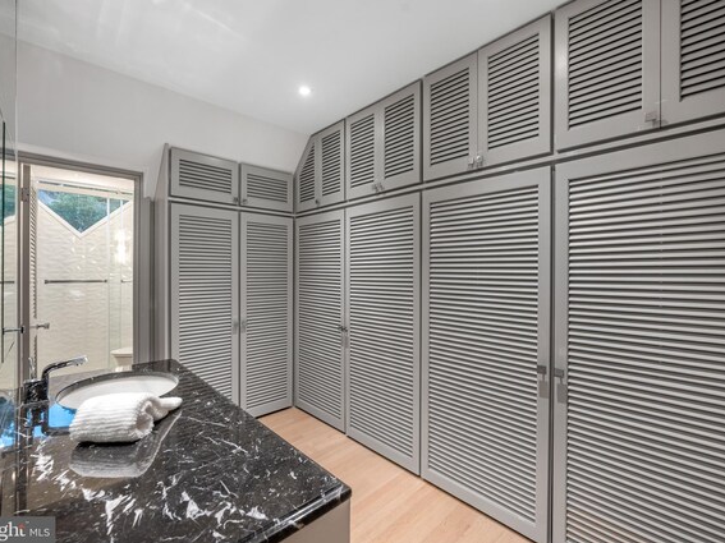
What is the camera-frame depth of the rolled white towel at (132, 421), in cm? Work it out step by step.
Edge pixels: (76, 410), (180, 406)
Real size across the line of sight ≈ 29.0 cm
Size in the image = √((180 - 76)² + (410 - 406)²) = 104 px
Focal length ≈ 330 px
Distance from the camera = focal length × real size / size in the image = 330 × 29.0 / 104 = 92.0 cm
